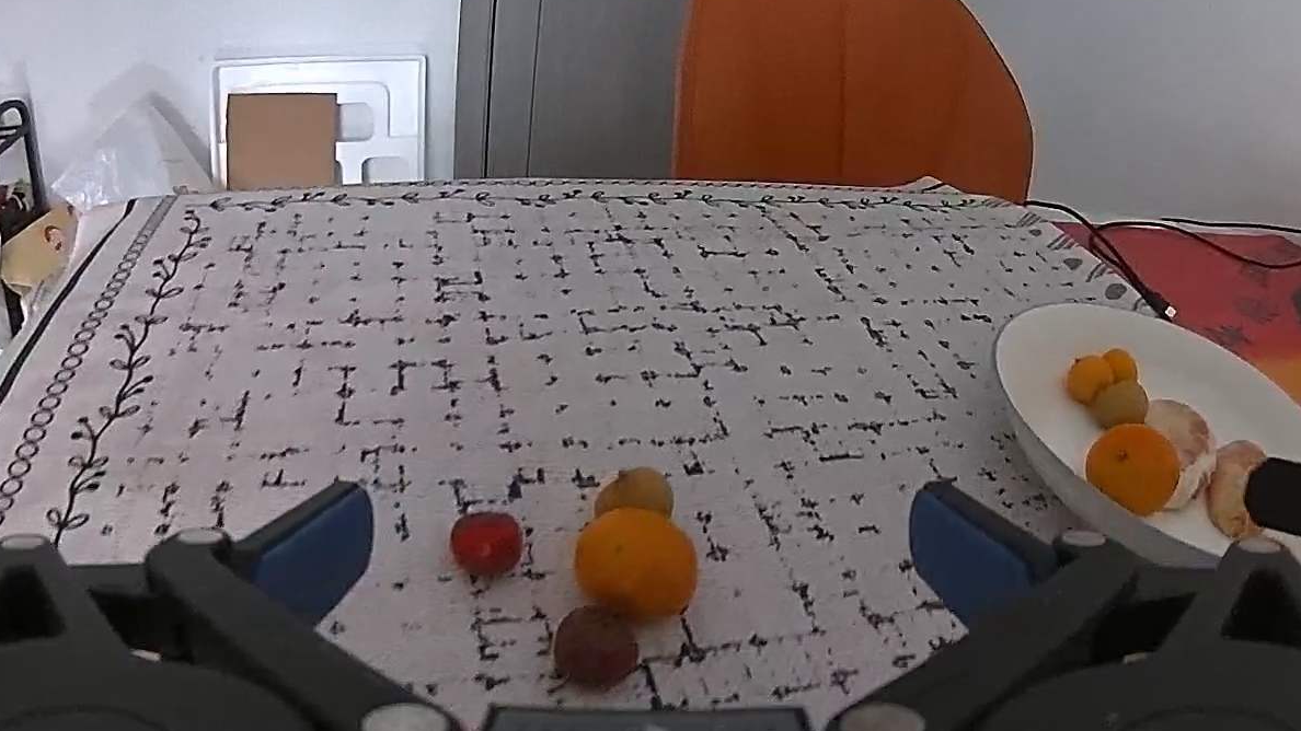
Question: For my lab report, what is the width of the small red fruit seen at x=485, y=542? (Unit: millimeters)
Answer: ~24 millimeters

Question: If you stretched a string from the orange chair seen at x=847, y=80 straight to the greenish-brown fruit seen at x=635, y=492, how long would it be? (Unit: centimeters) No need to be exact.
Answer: ~73 centimeters

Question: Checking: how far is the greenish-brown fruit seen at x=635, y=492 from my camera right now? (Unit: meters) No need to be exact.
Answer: ~0.27 meters

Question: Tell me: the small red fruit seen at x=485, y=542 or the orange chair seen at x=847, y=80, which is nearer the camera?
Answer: The small red fruit

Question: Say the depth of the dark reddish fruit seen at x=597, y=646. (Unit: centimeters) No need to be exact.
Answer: ~22 centimeters

